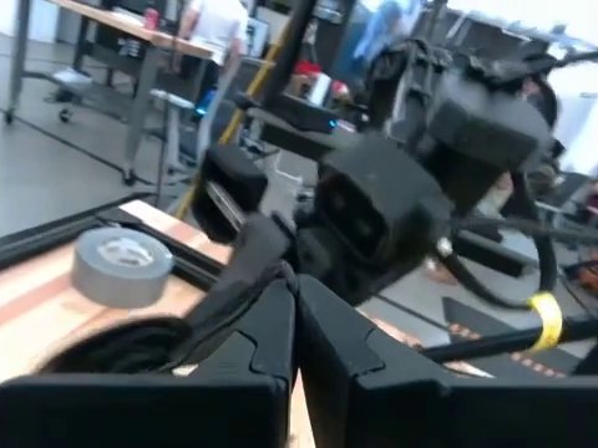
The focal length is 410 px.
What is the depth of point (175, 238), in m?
0.74
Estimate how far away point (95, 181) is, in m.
2.55
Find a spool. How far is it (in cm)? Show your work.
Position in the image: (121, 268)
Edge pixels: (74, 260), (167, 276)
Size in pixels = √((167 − 74)² + (276 − 260)²) = 94 px
Physical size ≈ 12.4 cm
Depth = focal length × physical size / size in pixels = 410 × 12.4 / 94 = 54.1 cm
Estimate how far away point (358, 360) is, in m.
0.06
